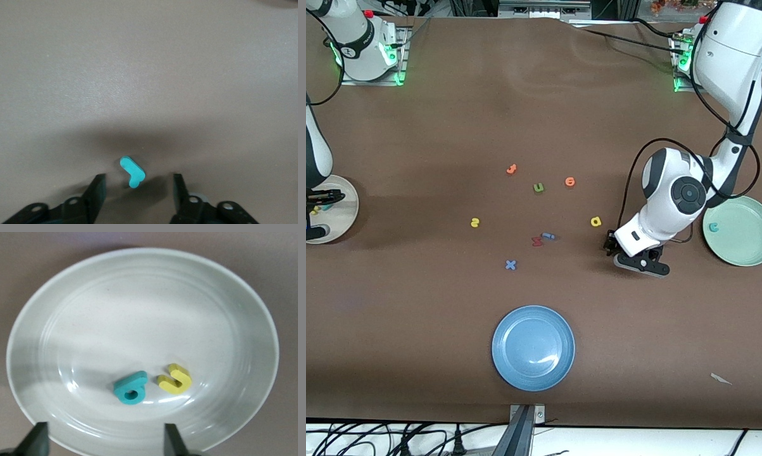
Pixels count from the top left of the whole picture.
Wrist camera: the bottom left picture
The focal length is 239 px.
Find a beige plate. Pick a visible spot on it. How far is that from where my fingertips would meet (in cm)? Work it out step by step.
Where the fingertips would meet: pixel (108, 432), depth ≈ 16.4 cm
Beige plate: pixel (49, 320), depth ≈ 16.6 cm
Forward = object depth − fingertip depth = 16.6 − 16.4 = 0.2 cm
Right of the fingertips ≈ -4.1 cm
Down from the fingertips ≈ -7.7 cm
Distance = √(forward² + right² + down²) = √(0.2² + (-4.1)² + (-7.7)²) = 8.7 cm
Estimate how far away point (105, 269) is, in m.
0.143
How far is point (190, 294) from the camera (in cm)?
16.0
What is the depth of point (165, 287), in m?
0.158
